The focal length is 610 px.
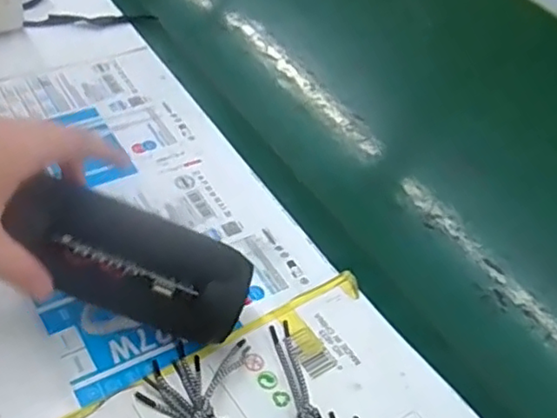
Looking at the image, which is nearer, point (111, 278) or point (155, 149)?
point (111, 278)

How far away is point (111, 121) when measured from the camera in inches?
21.89

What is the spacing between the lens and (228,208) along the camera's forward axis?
49.5 centimetres

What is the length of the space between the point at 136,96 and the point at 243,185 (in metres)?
0.16

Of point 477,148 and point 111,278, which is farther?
point 477,148

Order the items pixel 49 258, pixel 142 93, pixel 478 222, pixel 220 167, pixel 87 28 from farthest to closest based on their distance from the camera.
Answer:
pixel 478 222 > pixel 87 28 > pixel 142 93 > pixel 220 167 > pixel 49 258

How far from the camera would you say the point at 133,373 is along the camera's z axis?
37.9cm

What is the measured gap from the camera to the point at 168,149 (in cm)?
53.6

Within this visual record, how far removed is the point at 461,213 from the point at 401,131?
25.2 cm

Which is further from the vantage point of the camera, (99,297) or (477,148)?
(477,148)

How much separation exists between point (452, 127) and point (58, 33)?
83.9 centimetres

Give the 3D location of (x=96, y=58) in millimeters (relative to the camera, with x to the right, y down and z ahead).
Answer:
(-185, -152, 618)

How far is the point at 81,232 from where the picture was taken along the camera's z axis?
351mm

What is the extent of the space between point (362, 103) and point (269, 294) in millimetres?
968

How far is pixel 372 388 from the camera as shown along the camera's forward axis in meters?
0.40

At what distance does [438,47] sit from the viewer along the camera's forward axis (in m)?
1.24

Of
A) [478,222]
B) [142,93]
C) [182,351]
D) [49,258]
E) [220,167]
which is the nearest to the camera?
[49,258]

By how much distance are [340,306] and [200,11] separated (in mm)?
636

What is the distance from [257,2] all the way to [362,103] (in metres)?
0.33

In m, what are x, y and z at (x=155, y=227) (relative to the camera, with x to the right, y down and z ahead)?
(-0.076, 0.011, 0.373)

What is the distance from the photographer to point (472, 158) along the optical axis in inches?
47.53

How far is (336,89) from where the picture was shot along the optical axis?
1.36 m

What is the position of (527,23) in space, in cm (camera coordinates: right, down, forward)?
(44.1, -32.9, 117.4)
